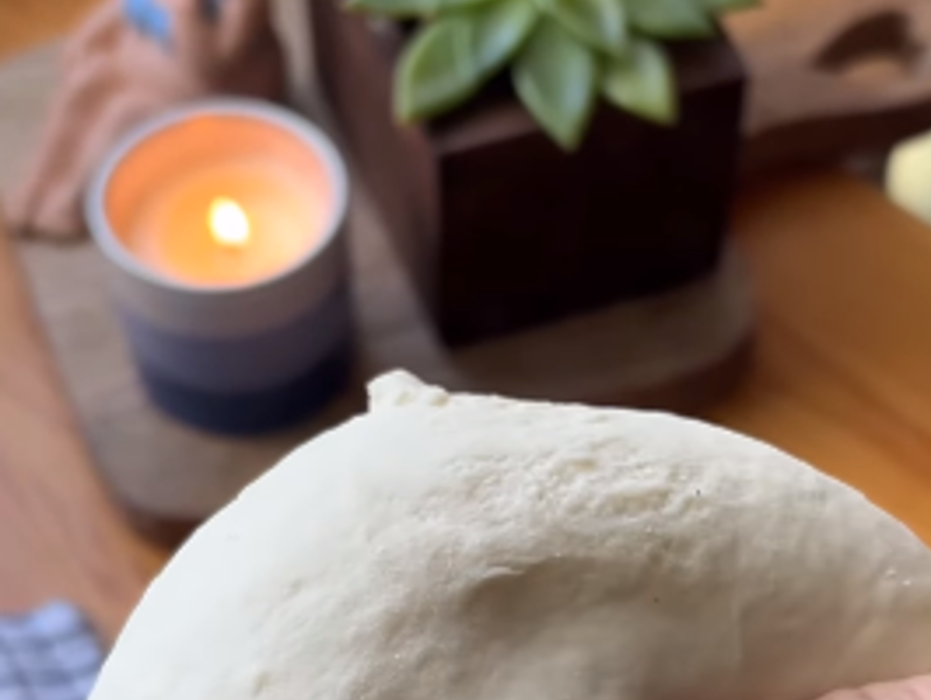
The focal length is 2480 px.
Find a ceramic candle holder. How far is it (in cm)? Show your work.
Pixel: (229, 264)
Edges: (201, 106), (260, 432)
Size in pixels = √((260 - 201)² + (432 - 106)²) = 331 px
Real size ≈ 8.8 cm
Depth = focal length · real size / size in pixels = 2480 · 8.8 / 331 = 65.9 cm
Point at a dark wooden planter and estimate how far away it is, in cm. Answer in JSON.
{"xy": [509, 173], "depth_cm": 64.1}
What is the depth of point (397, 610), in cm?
43.7
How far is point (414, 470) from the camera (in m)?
0.446
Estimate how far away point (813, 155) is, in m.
0.757
